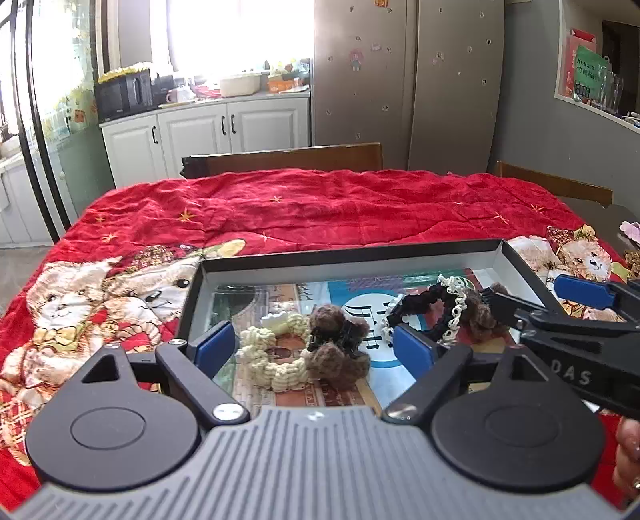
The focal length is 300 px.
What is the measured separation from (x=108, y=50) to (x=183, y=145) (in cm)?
109.7

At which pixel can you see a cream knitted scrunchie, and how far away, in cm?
(276, 358), 21.2 cm

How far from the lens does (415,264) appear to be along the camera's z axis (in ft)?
0.933

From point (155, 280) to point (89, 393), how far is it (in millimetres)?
260

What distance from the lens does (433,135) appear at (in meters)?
1.240

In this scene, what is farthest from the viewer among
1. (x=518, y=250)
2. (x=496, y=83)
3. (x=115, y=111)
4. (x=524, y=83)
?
(x=115, y=111)

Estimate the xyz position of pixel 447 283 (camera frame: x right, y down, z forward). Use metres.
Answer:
(0.105, 0.023, 0.225)

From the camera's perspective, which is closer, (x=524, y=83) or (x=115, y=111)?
(x=524, y=83)

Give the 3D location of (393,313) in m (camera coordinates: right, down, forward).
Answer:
(0.061, 0.047, 0.233)

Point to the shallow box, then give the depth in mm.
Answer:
[353,253], 274 mm

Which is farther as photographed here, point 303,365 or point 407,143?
point 407,143

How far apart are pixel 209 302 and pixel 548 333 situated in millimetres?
254

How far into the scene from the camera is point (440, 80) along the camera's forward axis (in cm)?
108.8

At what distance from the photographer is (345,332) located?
0.192 m

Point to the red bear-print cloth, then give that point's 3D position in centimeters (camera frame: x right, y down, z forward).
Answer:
[320, 208], at (0.4, -6.1, 39.6)

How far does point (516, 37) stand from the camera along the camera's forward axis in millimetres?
898

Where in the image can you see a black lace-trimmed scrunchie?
(430,310)

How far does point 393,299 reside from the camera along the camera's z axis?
238 mm

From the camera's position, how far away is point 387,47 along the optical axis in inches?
39.74

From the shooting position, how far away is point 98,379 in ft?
0.229

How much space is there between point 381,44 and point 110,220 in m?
1.188
